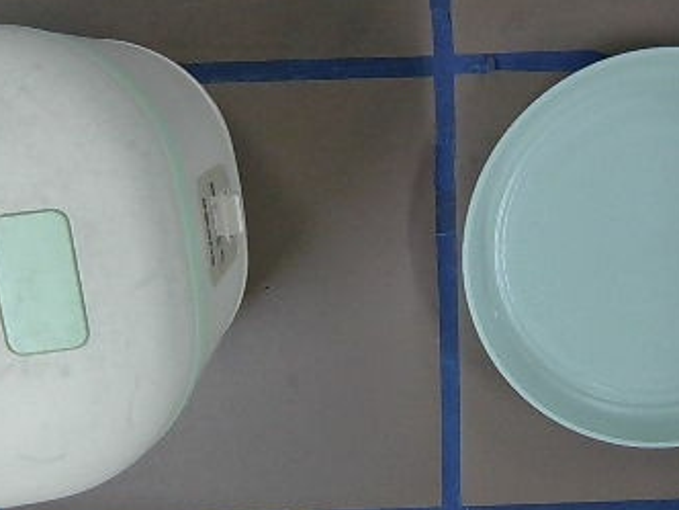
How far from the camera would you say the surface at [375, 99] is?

472 millimeters

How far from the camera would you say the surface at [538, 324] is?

474 millimeters

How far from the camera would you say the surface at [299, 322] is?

500 millimeters

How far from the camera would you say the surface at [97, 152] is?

304 millimeters

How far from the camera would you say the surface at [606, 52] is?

456 millimeters

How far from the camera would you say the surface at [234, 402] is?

512 millimeters

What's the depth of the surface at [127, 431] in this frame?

323 millimeters

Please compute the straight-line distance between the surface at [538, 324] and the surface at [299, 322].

124 millimeters

